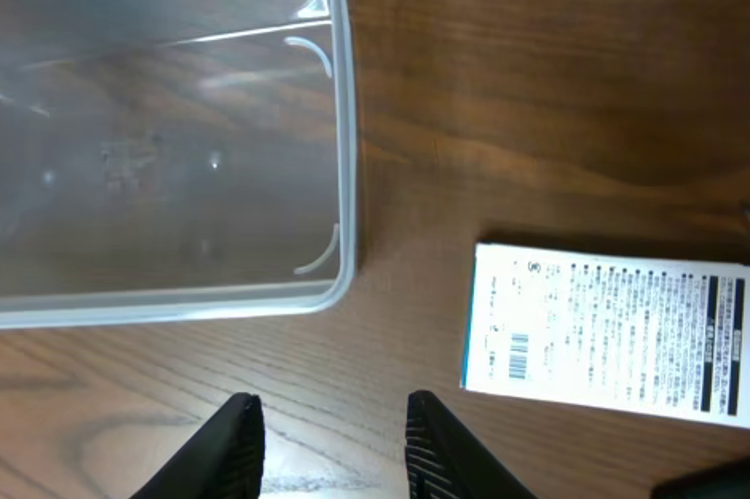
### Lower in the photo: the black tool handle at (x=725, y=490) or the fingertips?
the black tool handle at (x=725, y=490)

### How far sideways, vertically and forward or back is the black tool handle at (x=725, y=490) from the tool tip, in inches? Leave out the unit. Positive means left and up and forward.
[-7.6, -5.5, 4.2]

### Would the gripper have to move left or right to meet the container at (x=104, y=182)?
left

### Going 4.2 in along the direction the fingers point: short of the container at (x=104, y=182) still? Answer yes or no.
yes

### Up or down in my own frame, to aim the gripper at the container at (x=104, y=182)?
down

